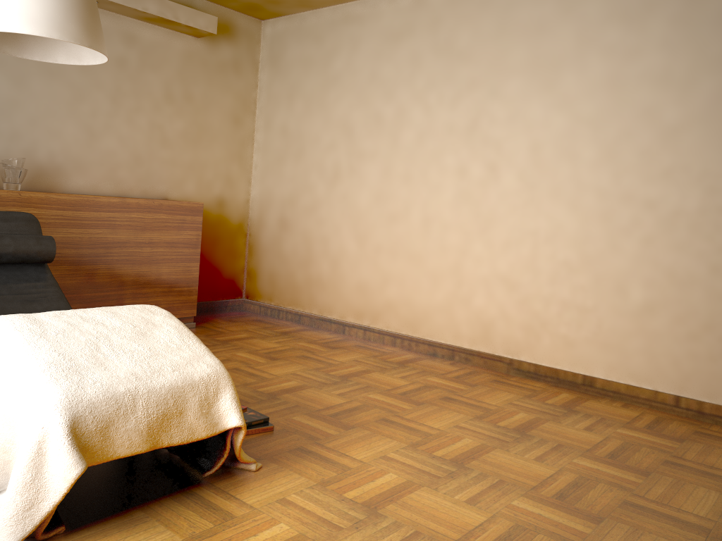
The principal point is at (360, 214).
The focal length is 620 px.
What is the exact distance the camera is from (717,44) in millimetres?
3089

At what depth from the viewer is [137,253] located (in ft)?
13.3

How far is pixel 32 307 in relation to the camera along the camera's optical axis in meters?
2.67

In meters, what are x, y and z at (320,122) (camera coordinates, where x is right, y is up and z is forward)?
(-0.31, 0.71, 4.82)

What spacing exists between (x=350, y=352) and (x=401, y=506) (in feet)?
6.76

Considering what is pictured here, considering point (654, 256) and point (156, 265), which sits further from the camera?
point (156, 265)

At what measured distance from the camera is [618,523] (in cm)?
195

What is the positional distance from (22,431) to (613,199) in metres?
2.93

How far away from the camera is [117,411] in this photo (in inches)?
68.7

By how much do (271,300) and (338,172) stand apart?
1.24 meters

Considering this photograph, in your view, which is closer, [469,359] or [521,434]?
[521,434]

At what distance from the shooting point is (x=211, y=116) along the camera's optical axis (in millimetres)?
4967

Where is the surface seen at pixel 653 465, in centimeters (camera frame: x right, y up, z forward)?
(115, -99, 244)

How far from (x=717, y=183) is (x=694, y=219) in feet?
0.67

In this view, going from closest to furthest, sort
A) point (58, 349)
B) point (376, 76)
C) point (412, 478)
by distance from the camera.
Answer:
point (58, 349) < point (412, 478) < point (376, 76)

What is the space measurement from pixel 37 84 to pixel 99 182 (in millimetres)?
739

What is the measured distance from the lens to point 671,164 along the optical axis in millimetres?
3203

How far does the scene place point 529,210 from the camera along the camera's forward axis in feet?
12.1

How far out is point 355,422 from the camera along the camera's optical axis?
2.71 metres

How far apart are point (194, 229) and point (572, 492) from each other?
3.06m

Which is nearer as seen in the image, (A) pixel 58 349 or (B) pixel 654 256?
(A) pixel 58 349

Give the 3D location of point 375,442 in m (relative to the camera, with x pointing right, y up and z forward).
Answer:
(0.06, -0.91, 2.48)

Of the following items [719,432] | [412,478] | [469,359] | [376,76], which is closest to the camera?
[412,478]
